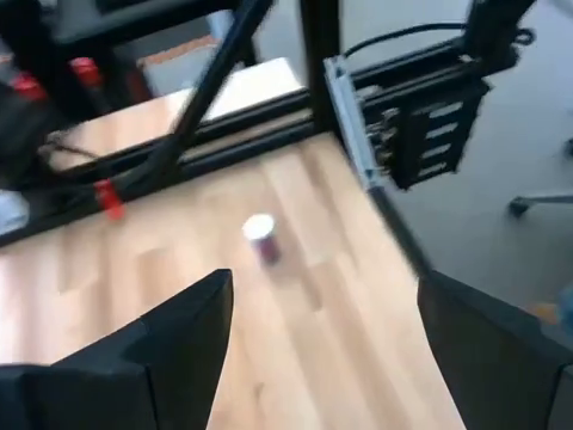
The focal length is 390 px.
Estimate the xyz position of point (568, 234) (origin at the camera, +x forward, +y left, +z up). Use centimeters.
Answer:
(123.7, -92.3, -6.5)

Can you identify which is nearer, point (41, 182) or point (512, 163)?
point (41, 182)

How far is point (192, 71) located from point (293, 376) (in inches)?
71.66

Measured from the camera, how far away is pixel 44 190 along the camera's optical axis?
0.448 m

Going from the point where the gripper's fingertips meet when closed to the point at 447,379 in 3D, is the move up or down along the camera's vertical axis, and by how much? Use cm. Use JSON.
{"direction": "down", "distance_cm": 1.9}

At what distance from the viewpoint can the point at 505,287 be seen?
3.865ft

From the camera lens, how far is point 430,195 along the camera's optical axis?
1388 millimetres

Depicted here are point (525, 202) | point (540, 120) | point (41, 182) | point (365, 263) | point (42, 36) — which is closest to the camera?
point (365, 263)

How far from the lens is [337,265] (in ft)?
1.304

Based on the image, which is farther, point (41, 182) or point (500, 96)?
point (500, 96)

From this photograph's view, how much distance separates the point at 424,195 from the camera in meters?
1.392

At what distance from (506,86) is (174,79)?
1.497 metres

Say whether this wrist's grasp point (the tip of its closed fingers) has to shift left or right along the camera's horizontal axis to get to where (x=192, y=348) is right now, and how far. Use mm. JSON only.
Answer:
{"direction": "left", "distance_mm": 30}

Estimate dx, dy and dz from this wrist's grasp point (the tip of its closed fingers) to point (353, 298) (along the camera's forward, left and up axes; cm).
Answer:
(26.7, -5.4, -6.1)

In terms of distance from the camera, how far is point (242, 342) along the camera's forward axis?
36.8 centimetres

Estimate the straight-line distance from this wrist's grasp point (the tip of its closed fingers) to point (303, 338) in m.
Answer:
0.270

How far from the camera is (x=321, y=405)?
0.328 metres

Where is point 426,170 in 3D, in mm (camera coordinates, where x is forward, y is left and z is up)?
(613, -224, 71)

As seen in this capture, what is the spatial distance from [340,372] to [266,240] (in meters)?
0.136

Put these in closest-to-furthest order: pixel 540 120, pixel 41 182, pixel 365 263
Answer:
pixel 365 263 < pixel 41 182 < pixel 540 120

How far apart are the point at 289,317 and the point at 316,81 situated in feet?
0.848

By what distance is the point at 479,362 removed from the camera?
3.01 inches

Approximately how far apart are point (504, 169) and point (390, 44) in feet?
3.428

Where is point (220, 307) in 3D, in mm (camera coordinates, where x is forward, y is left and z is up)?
(92, 16, -22)

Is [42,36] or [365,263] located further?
[42,36]

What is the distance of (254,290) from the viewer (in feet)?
1.295

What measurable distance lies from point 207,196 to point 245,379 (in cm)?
21.8
